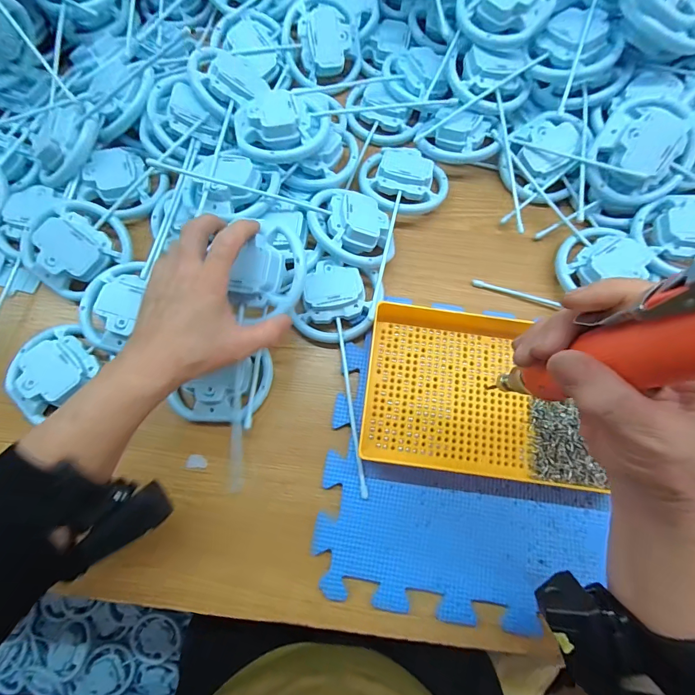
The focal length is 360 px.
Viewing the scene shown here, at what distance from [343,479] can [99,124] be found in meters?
0.48

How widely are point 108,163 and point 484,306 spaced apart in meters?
0.46

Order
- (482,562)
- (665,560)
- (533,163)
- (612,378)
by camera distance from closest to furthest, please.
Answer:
(612,378) → (665,560) → (482,562) → (533,163)

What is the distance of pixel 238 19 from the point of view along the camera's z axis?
46.0cm

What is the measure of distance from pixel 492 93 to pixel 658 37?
0.16m

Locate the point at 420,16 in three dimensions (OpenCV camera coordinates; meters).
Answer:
(0.099, -0.449, 0.494)

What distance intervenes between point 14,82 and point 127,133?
0.16 m

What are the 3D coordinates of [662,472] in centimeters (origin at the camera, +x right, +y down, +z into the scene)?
(14.9, 6.0, 17.1)

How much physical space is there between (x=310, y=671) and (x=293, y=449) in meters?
0.20

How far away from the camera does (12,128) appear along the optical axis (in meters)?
0.44

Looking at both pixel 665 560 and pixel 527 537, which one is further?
pixel 527 537

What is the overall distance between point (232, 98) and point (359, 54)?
196mm

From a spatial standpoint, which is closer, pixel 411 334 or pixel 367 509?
pixel 367 509

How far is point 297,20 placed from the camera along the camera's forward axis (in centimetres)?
45.4

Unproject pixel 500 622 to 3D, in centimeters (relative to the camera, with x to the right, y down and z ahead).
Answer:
(12.9, 23.3, 30.2)

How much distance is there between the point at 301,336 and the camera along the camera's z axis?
0.38 meters

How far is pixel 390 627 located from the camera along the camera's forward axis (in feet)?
0.99

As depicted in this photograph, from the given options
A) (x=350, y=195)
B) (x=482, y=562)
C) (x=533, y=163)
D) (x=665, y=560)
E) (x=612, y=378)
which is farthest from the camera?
(x=533, y=163)

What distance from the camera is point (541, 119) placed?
43.8 cm

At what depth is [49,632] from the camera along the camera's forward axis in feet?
2.61

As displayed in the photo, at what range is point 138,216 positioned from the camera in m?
0.42

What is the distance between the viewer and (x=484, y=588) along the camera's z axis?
309mm
